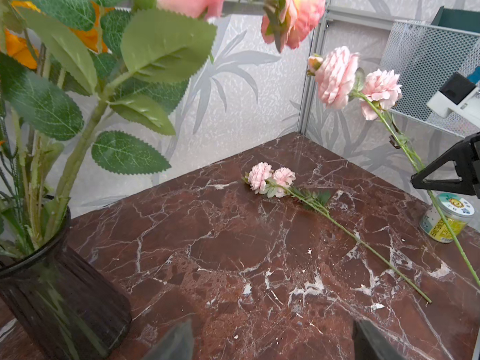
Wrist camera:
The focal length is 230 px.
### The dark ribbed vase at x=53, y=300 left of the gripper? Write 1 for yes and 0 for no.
1

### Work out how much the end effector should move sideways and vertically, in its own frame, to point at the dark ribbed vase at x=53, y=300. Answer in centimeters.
It's 23.0 cm left and 10.5 cm down.

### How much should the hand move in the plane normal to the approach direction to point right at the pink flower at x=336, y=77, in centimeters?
Move the gripper 8.8 cm right and 9.1 cm up.

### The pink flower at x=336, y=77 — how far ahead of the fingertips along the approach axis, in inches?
11.5 in from the fingertips.

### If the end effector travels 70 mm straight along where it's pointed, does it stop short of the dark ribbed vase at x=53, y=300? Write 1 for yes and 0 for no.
1

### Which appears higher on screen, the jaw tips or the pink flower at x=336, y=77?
In the camera image, the pink flower at x=336, y=77 appears higher than the jaw tips.

